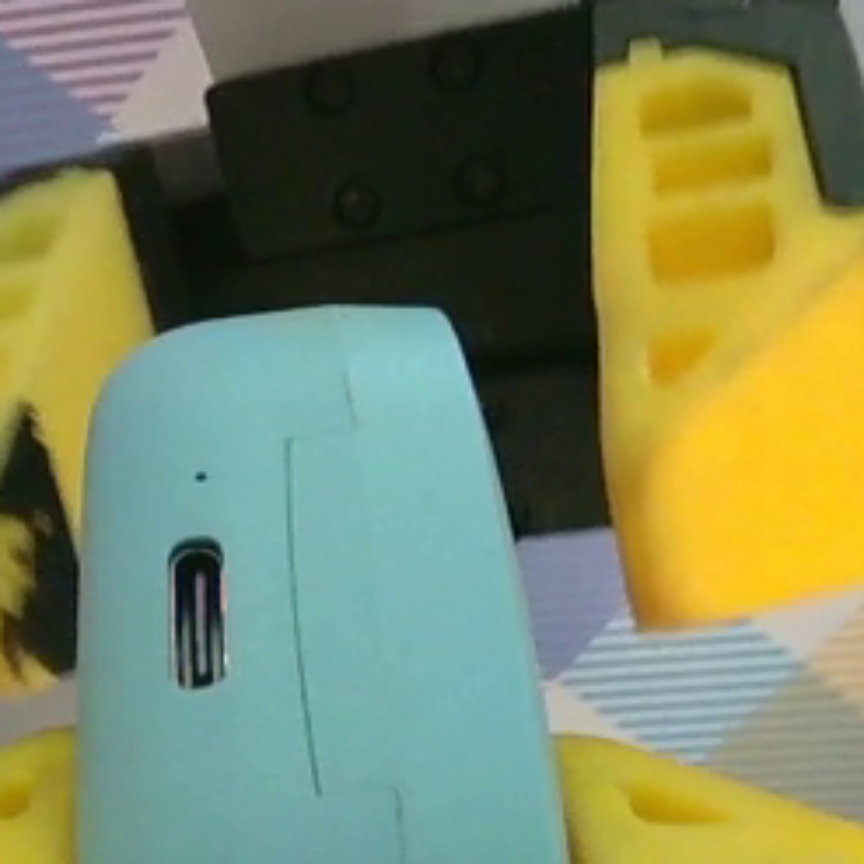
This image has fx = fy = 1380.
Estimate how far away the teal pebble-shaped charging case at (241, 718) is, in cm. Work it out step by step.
Real size ≈ 2.4 cm
Endpoints: (78, 718), (543, 718)
Size in pixels = 543 - 78 = 465 px
Distance from the camera = focal length × real size / size in pixels = 1380 × 2.4 / 465 = 7.1 cm
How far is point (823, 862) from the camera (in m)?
0.069
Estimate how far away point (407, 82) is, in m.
0.172
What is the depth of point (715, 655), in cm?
69.7
